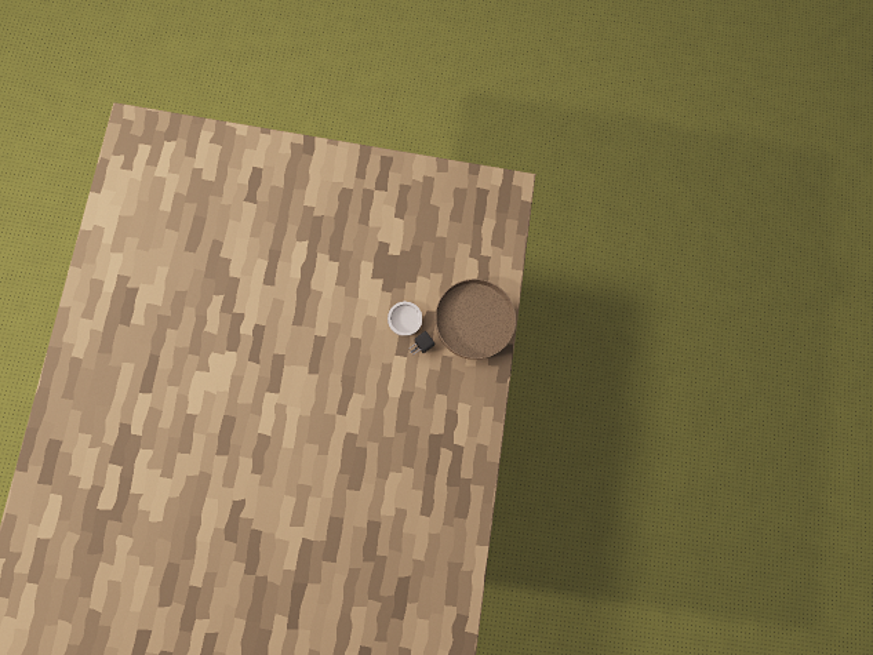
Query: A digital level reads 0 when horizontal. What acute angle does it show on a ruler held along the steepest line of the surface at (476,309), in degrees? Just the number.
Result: 0
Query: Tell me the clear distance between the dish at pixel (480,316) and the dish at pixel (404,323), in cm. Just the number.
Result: 2.3
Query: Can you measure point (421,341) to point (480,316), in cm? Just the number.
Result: 12.7
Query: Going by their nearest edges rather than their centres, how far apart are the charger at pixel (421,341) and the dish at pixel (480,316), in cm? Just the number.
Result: 1.4
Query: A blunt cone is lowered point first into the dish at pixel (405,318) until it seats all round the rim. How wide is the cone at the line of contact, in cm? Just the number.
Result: 5.4
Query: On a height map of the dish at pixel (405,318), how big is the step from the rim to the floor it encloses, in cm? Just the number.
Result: 1.2
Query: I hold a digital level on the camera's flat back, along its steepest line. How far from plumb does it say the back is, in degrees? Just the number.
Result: 79
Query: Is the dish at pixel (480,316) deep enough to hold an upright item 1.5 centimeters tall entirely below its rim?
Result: Yes.
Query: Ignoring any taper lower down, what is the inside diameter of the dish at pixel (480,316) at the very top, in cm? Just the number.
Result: 14.5
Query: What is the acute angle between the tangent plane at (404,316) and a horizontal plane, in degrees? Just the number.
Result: 0
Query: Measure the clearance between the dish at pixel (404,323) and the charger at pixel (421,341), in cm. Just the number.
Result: 1.0
